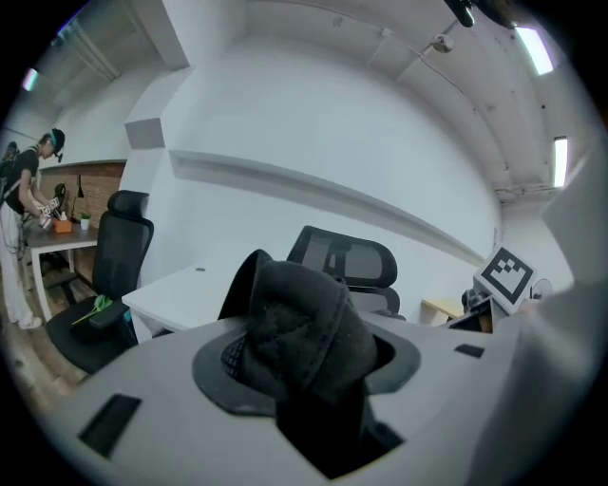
Distance of the point at [251, 115] from the lens, in cm? Leave out the unit.
67.1
Please tell me the depth of the point at [322, 128] as seen from the camera. Use cm. Leave out the unit.
76.3
Does the point at [204, 245] sit beyond the 50 centimeters mark from the camera?
yep
How far back from the lens is the point at [377, 138], in cm? Leave out the unit.
84.3
How much extra distance from the camera does the point at [414, 269] have compared with the point at [225, 273], in cm? Leave out the unit.
32.3
i need the depth for the point at [287, 214]
Use cm. Leave out the unit.
90.2
how far is the point at [322, 128] from the point at [225, 273] in real life
Use cm. Leave out the unit.
111.9
